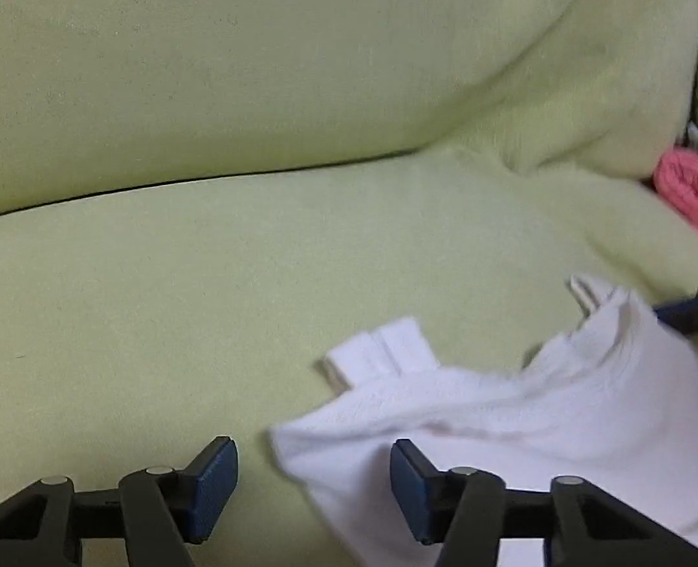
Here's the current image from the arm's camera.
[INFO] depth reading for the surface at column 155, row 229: 25.9 cm
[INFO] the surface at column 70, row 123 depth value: 26.3 cm
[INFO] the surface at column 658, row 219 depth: 59.2 cm
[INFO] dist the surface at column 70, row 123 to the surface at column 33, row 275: 11.7 cm
